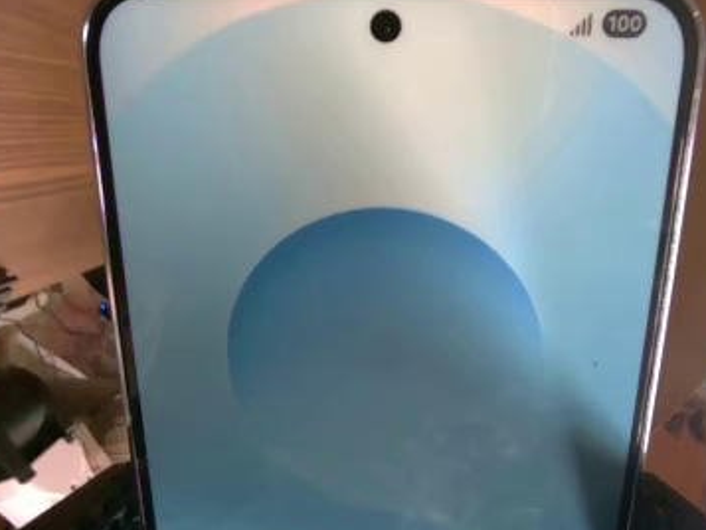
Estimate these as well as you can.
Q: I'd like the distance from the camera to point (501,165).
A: 7.5 cm
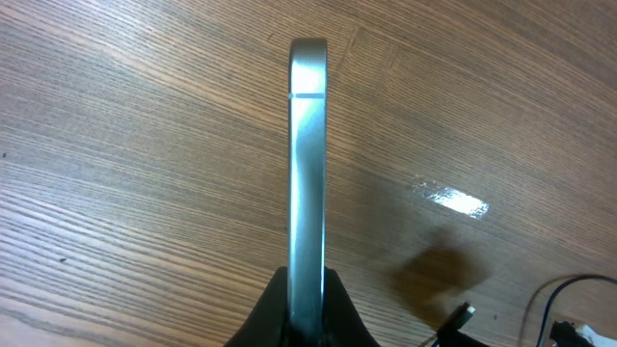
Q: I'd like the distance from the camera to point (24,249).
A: 25.5 cm
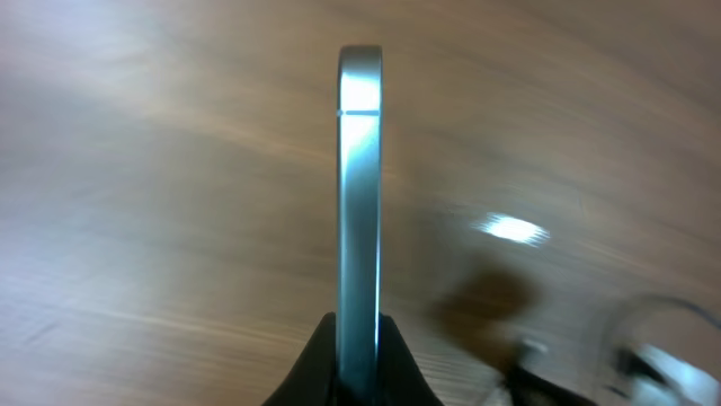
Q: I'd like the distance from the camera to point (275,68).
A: 23.8 cm
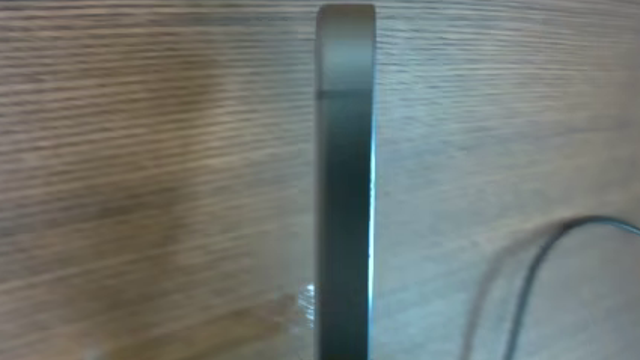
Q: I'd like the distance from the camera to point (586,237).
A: 27.2 cm
